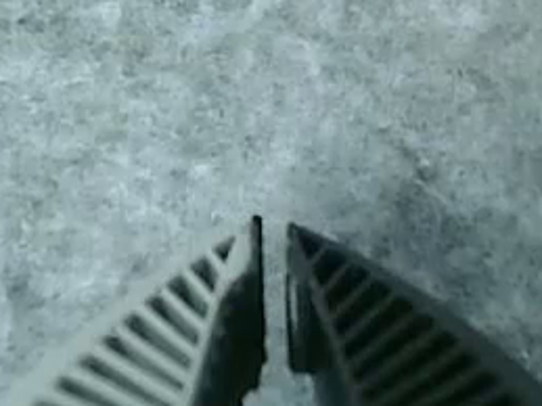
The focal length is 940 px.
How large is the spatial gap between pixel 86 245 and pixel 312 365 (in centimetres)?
7.5

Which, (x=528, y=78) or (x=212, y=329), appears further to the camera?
(x=528, y=78)

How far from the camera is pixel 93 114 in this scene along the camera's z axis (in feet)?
0.611

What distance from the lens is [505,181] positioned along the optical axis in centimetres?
17.6

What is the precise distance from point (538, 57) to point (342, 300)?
0.266ft

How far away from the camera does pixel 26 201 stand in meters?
0.187

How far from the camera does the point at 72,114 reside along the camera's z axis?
0.187 m

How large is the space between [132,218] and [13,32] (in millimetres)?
45

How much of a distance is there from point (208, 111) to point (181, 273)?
6.8 centimetres

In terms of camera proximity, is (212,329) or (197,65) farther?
(197,65)

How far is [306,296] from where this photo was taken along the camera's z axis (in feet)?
0.400

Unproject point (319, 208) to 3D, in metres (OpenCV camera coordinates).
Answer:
(0.009, 0.001, 0.179)

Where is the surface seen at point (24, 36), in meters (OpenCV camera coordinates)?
(-0.048, -0.033, 0.190)

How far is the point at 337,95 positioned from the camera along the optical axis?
0.182 m

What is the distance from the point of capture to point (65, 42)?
18.9 centimetres

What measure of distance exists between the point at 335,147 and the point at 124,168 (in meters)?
0.040

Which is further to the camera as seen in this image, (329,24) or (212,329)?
(329,24)

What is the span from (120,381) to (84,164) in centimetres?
8.8

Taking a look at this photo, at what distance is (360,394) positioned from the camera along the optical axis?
0.100 meters

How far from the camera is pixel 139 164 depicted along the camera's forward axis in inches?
7.27

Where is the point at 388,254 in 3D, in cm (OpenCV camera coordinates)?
(2.2, 1.0, 17.7)
